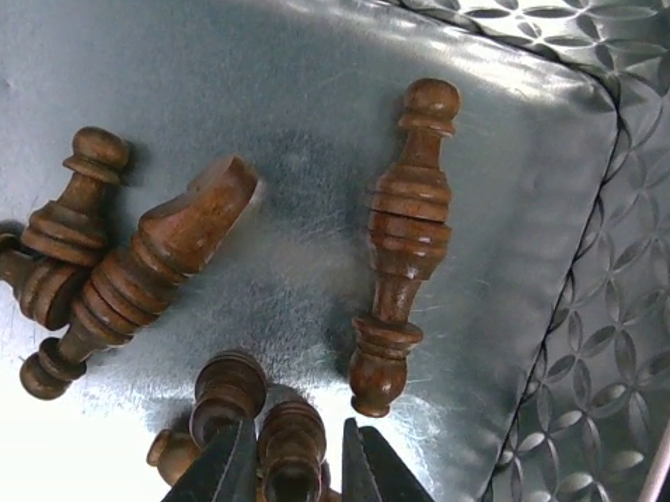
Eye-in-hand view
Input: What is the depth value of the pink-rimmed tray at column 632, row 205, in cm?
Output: 11.2 centimetres
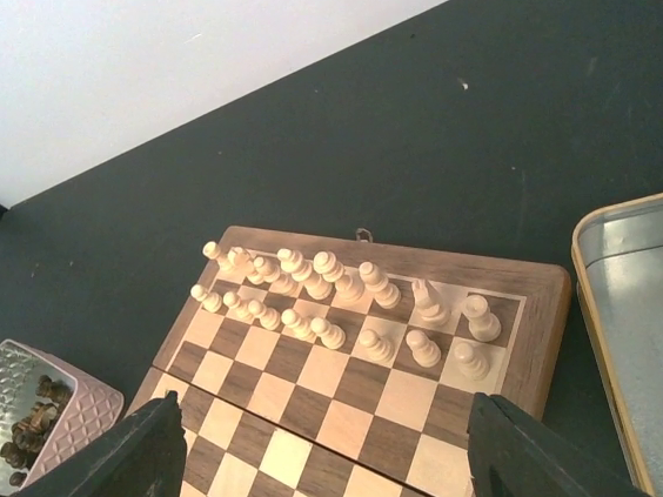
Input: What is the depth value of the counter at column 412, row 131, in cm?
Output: 42.0 centimetres
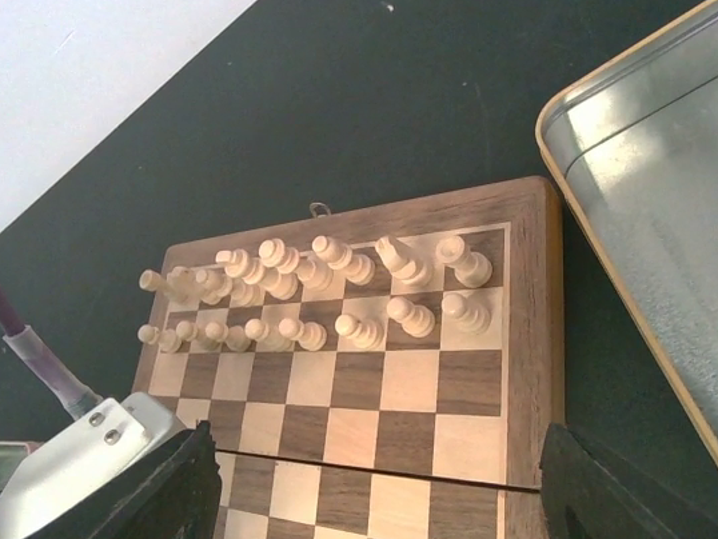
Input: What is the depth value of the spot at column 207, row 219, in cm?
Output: 43.1 centimetres
